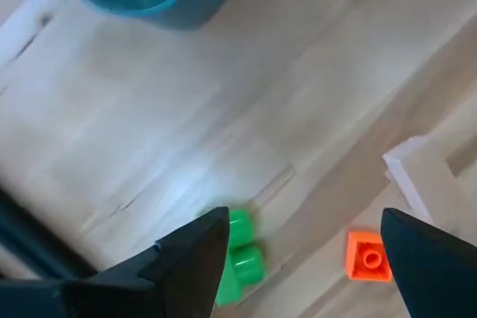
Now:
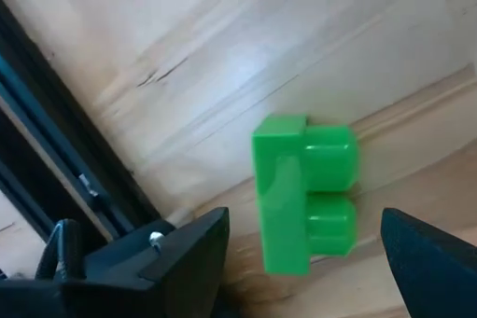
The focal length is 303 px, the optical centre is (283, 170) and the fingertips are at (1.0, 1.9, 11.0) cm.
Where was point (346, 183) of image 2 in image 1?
[249, 238]
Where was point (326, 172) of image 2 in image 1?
[237, 234]
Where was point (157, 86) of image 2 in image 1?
[123, 212]
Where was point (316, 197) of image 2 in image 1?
[237, 251]
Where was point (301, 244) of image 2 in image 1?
[234, 281]
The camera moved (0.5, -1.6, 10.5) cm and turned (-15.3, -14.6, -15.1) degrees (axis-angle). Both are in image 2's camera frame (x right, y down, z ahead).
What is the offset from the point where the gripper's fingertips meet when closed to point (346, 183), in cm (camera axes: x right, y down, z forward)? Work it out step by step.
Match in image 1: (249, 238)
Lens distortion: small
Corrected for the turn = (249, 238) rotated by (15.3, 14.6, 15.1) degrees = (320, 156)
Parallax in y = 156 − 183 = -27 px
Pixels from centre = 156 − 170 = -14 px
Depth = (focal length × move down − pixels from centre × move ahead) / parallax = (303 × (-1.6) − (-14) × 10.5) / (-27) = (-484.8 − (-147)) / (-27) = -337.8 / (-27) = 12.5 cm
Right of the camera = (x − centre x) × depth / focal length = (346 − 283) × 12.5 / 303 = 2.6 cm
Down from the camera = (y − centre y) × depth / focal length = (183 − 170) × 12.5 / 303 = 0.5 cm
From the fingertips = (right, down, depth) − fingertips = (2.6, 0.5, 12.5) − (1.0, 1.9, 11.0) = (1.6, -1.4, 1.5) cm
Would the fingertips close on that exact spot? no
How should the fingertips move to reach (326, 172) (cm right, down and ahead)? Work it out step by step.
Match in image 1: (237, 234)
Lens distortion: small, but the point shifts too little to triangulate reliably
Estimated depth ≈ 11.7 cm
Right of the camera = (x − centre x) × depth / focal length = (326 − 283) × 11.7 / 303 = 1.7 cm
Down from the camera = (y − centre y) × depth / focal length = (172 − 170) × 11.7 / 303 = 0.1 cm
From the fingertips = (right, down, depth) − fingertips = (1.7, 0.1, 11.7) − (1.0, 1.9, 11.0) = (0.7, -1.8, 0.7) cm
Would the fingertips close on that exact spot? maybe
